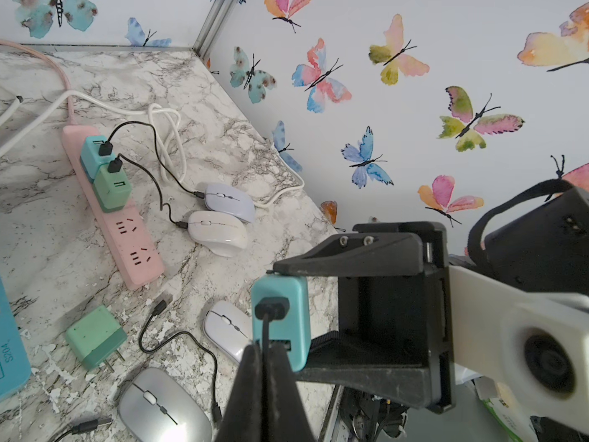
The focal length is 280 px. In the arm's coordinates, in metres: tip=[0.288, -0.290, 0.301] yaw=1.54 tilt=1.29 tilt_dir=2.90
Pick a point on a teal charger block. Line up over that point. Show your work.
Teal charger block: pixel (289, 331)
Spot straight below the gripper: (81, 431)
Error right in the picture ≈ 0.031 m
Error up in the picture ≈ 0.019 m
Picture right, in the arm's axes = (cos(yaw), sin(yaw)) = (cos(1.54), sin(1.54)) = (0.031, 1.000)
Picture up, in the arm's axes = (-sin(yaw), cos(yaw)) = (-1.000, 0.031)
Move = error right * picture right + error up * picture up = 0.031 * (0.031, 1.000) + 0.019 * (-1.000, 0.031) = (-0.018, 0.032) m
Target = tip + move = (0.288, -0.290) + (-0.018, 0.032) = (0.270, -0.258) m
Distance to move = sqrt((-0.018)^2 + 0.032^2) = 0.037 m
Lined up before moving (within 0.02 m)? 0.037 >= 0.02, so no
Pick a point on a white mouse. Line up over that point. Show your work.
White mouse: pixel (217, 230)
Spot straight below the gripper: (81, 431)
Error right in the picture ≈ 0.101 m
Error up in the picture ≈ 0.245 m
Picture right, in the arm's axes = (cos(yaw), sin(yaw)) = (cos(1.54), sin(1.54)) = (0.031, 1.000)
Picture up, in the arm's axes = (-sin(yaw), cos(yaw)) = (-1.000, 0.031)
Move = error right * picture right + error up * picture up = 0.101 * (0.031, 1.000) + 0.245 * (-1.000, 0.031) = (-0.242, 0.109) m
Target = tip + move = (0.288, -0.290) + (-0.242, 0.109) = (0.046, -0.181) m
Distance to move = sqrt((-0.242)^2 + 0.109^2) = 0.265 m
Lined up before moving (within 0.02 m)? 0.265 >= 0.02, so no
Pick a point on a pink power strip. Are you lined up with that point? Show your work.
Pink power strip: pixel (127, 237)
Spot straight below the gripper: (81, 431)
Error right in the picture ≈ -0.022 m, after correcting for the viewing angle (in raw pixels, the point is right of the landing spot)
Error up in the picture ≈ 0.181 m
Picture right, in the arm's axes = (cos(yaw), sin(yaw)) = (cos(1.54), sin(1.54)) = (0.031, 1.000)
Picture up, in the arm's axes = (-sin(yaw), cos(yaw)) = (-1.000, 0.031)
Move = error right * picture right + error up * picture up = -0.022 * (0.031, 1.000) + 0.181 * (-1.000, 0.031) = (-0.182, -0.016) m
Target = tip + move = (0.288, -0.290) + (-0.182, -0.016) = (0.106, -0.306) m
Distance to move = sqrt((-0.182)^2 + (-0.016)^2) = 0.183 m
Lined up (within 0.02 m)? 0.183 >= 0.02, so no
